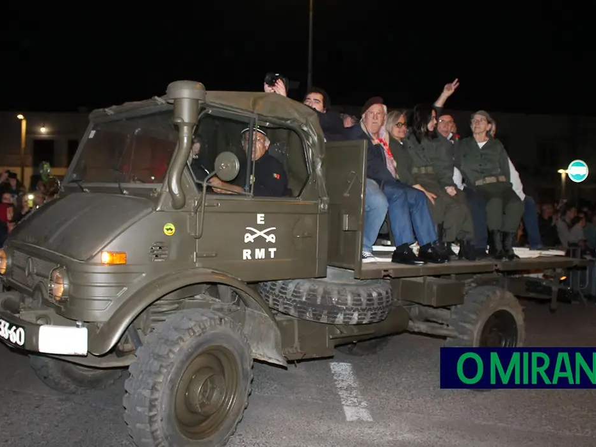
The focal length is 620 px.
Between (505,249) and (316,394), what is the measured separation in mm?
2918

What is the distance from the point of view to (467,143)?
7659 millimetres

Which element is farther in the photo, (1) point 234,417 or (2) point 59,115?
(2) point 59,115

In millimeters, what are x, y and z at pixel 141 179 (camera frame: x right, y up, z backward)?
(-1246, 350, -4863)

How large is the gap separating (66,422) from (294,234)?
97.8 inches

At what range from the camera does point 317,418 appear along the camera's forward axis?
18.0 feet

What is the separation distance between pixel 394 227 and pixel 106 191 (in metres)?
2.92

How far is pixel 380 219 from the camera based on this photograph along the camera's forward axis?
6.10 metres

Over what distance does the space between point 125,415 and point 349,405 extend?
7.88ft

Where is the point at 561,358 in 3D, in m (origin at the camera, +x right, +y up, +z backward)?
(3.18, -1.64, -7.57)

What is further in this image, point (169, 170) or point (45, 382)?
point (45, 382)

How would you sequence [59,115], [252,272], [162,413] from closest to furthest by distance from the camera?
[162,413], [252,272], [59,115]

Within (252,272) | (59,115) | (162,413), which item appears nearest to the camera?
(162,413)

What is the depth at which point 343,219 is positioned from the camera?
18.5ft

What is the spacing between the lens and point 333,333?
224 inches

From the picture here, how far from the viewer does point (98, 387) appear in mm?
5929

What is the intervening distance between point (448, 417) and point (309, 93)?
371 cm

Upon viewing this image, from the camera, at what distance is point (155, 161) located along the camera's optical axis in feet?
15.9

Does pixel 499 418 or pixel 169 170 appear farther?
pixel 499 418

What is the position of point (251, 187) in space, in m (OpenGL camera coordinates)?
(-0.37, 0.29, -4.97)

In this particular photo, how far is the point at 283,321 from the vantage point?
5.39m

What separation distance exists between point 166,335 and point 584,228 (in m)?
12.5

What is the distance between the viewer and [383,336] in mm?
7089
